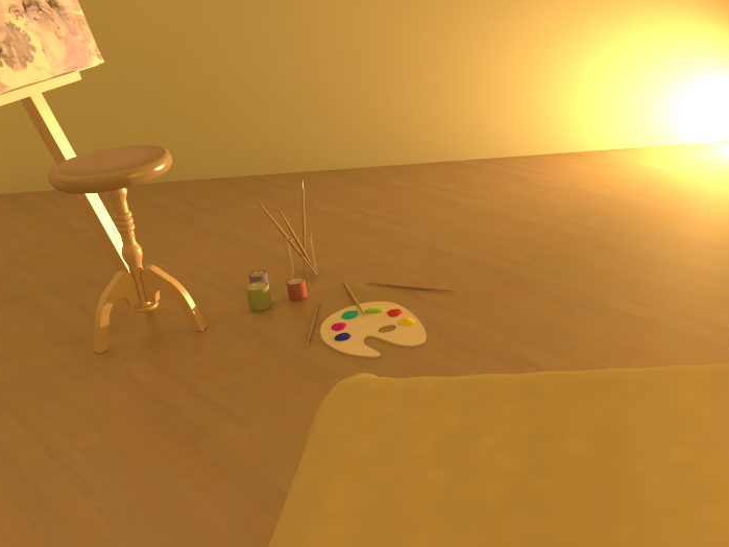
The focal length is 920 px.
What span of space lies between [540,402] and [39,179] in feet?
12.5

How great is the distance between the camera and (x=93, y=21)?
4.33 m

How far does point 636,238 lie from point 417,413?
1.93m

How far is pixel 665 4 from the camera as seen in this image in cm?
391

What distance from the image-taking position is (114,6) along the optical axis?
14.1ft

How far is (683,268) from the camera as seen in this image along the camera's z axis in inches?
113

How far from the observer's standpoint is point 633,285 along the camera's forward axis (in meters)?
2.80

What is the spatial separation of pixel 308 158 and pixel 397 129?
45 centimetres

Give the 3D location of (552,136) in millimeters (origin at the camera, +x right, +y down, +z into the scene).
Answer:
(861, -630, 4203)

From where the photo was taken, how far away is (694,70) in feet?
13.1

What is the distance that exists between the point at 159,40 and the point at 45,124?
1.32 meters

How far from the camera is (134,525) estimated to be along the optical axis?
2017 mm

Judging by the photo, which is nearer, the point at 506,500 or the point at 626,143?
the point at 506,500

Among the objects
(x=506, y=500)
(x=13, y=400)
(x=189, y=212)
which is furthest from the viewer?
(x=189, y=212)

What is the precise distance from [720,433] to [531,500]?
31cm

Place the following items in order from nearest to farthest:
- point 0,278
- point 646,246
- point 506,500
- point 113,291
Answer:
point 506,500 < point 113,291 < point 646,246 < point 0,278

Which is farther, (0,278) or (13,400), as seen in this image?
(0,278)

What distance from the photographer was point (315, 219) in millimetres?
3772

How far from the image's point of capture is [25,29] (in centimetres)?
304

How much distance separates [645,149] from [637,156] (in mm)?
99

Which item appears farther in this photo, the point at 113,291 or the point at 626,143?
the point at 626,143

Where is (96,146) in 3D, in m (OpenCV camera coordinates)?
(-1.29, -0.61, 4.57)

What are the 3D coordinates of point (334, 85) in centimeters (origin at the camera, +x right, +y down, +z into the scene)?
(-14, -86, 427)
